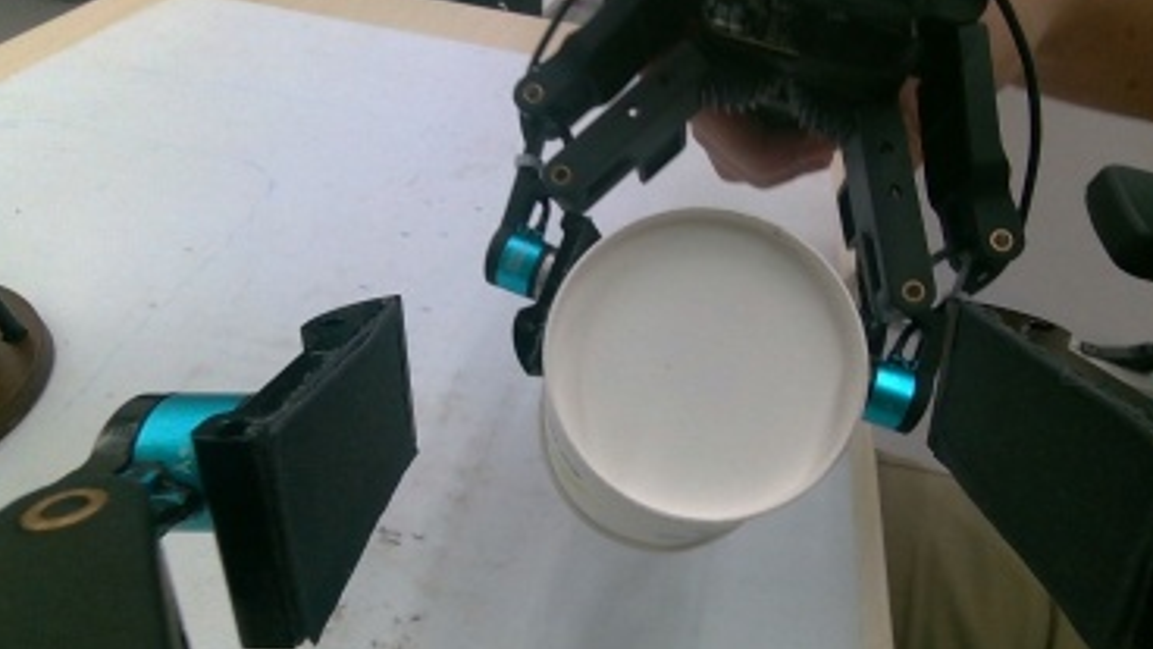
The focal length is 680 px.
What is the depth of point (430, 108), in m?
0.435
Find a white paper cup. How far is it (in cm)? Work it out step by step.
Pixel: (706, 355)
Opposite edges: (546, 379), (866, 379)
Apparent size = 866 - 546 = 320 px
Real size ≈ 6.2 cm
Depth = focal length × real size / apparent size = 680 × 6.2 / 320 = 13.2 cm
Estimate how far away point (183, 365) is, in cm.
27.4
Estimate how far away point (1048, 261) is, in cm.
131.6
